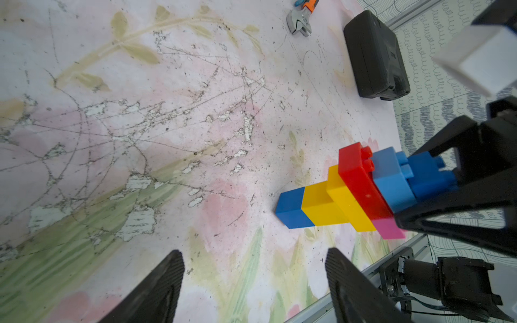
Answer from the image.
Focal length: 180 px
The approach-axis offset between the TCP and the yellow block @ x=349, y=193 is 6.5 cm.
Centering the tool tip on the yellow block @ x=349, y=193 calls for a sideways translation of 8.2 cm right.
